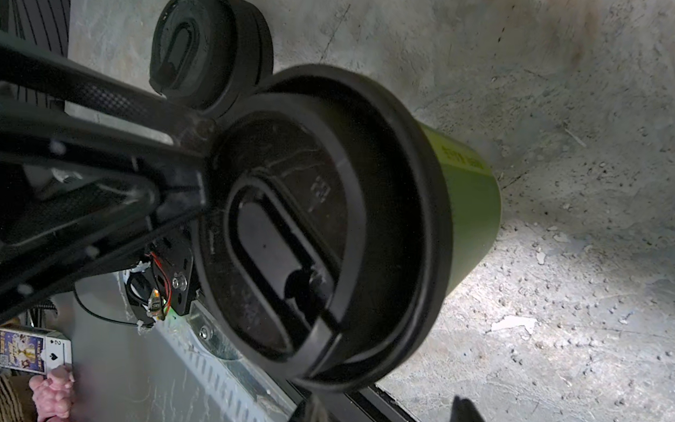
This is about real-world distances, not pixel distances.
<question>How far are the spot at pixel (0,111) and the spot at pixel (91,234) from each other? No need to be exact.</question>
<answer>31 millimetres</answer>
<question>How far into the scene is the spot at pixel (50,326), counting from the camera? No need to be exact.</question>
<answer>614 millimetres</answer>
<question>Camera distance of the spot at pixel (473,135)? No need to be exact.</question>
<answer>185 millimetres</answer>
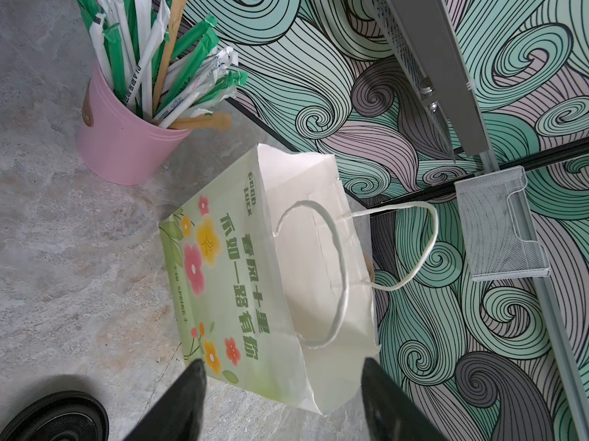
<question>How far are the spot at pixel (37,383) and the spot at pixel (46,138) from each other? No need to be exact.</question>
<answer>269 millimetres</answer>
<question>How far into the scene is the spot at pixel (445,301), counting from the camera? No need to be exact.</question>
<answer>761 millimetres</answer>
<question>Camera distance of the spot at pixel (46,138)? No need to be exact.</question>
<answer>303 millimetres</answer>
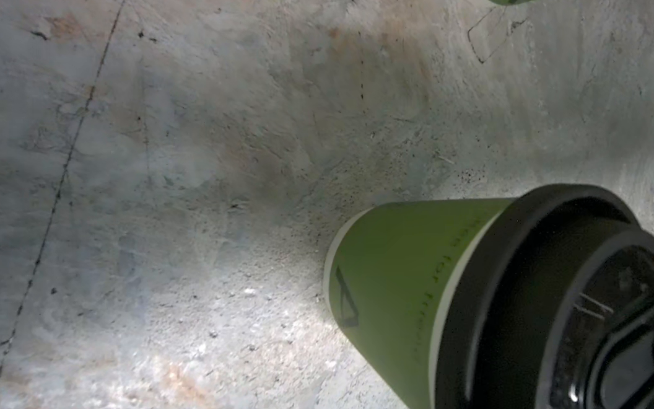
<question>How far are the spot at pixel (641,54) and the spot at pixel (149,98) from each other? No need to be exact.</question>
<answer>341 millimetres</answer>
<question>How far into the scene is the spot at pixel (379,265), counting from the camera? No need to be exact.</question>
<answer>142 millimetres</answer>
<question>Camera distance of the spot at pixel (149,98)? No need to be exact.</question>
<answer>167 millimetres</answer>
